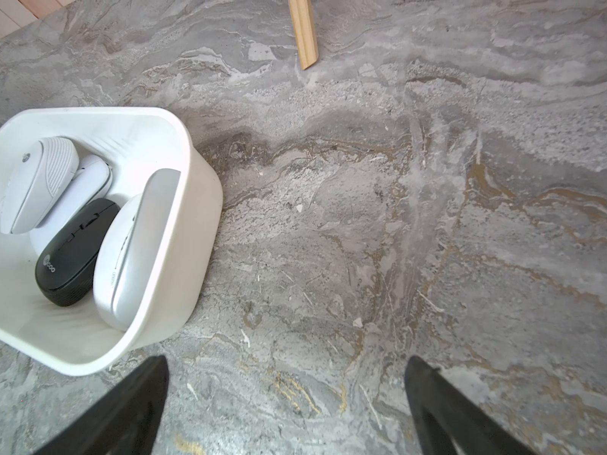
**How far is point (287, 81) located from point (574, 194)?
a) 8.6 in b) 4.7 in**
a)

**How far is point (506, 68) located from point (117, 157)?
a) 13.5 in b) 6.2 in**
a)

**How far is point (21, 259) located from point (568, 362)?
a) 10.5 in b) 17.4 in c) 29.0 in**
b)

**Estimate the distance from the camera to point (21, 259).
a) 16.5 in b) 9.6 in c) 28.3 in**
b)

**what is distance of point (568, 362) to the camera
a) 1.3 in b) 2.7 in c) 5.7 in d) 11.9 in**
c)

**Which is at a greater distance from the camera, point (437, 436) or point (287, 81)?
a) point (437, 436) b) point (287, 81)**
b)

**Tell me how far into the scene point (574, 194) sits, measured from the camera.
a) 6.4 in b) 42.6 in c) 12.0 in d) 22.6 in**
a)

